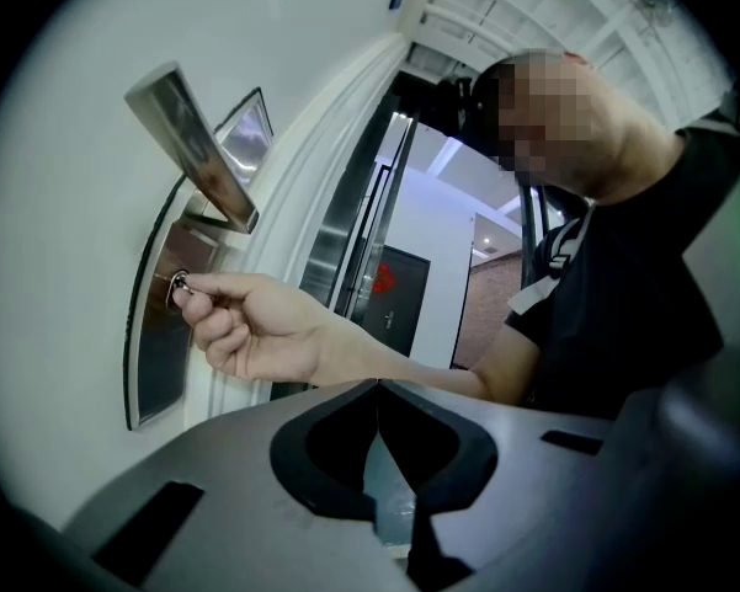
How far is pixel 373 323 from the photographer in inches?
126.32

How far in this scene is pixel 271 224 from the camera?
213 mm

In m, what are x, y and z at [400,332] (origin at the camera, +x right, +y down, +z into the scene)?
(0.561, 0.676, 3.328)

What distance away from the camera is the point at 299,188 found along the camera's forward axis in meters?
0.248

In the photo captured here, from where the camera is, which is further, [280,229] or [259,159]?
[280,229]

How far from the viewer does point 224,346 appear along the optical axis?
0.449 feet

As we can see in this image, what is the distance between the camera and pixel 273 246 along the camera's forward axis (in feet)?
0.758

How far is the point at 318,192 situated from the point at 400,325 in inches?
125.37

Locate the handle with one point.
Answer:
(195, 144)

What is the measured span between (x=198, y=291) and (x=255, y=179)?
145mm

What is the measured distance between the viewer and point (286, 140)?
196 mm

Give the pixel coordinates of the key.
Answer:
[181, 283]

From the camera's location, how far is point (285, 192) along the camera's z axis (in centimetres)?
21.9

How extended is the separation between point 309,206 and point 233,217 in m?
0.209

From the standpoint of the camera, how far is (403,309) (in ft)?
11.049

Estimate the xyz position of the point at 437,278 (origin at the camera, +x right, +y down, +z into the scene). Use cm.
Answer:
(136.1, -34.5, 359.5)

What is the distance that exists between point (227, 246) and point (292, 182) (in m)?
0.131

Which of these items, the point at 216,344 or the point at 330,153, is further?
the point at 330,153

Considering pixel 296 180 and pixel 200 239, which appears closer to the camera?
pixel 200 239

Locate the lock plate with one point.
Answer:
(160, 346)
